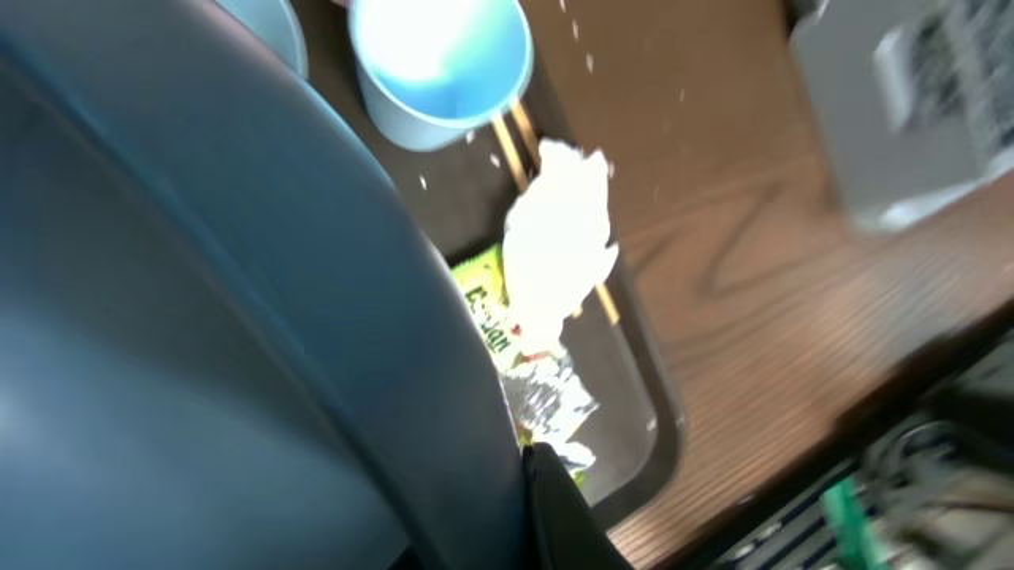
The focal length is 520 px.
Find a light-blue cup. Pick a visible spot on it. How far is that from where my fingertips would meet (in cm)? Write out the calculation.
Where the fingertips would meet: pixel (505, 468), depth ≈ 9.5 cm
Light-blue cup: pixel (446, 53), depth ≈ 27.5 cm
Forward = object depth - fingertip depth = 27.5 - 9.5 = 18.0 cm
Right of the fingertips ≈ -3.4 cm
Down from the fingertips ≈ -15.9 cm
Total distance = √(forward² + right² + down²) = √(18.0² + (-3.4)² + (-15.9)²) = 24.3 cm
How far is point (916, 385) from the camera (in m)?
0.427
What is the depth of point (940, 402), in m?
0.398
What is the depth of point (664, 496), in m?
0.342
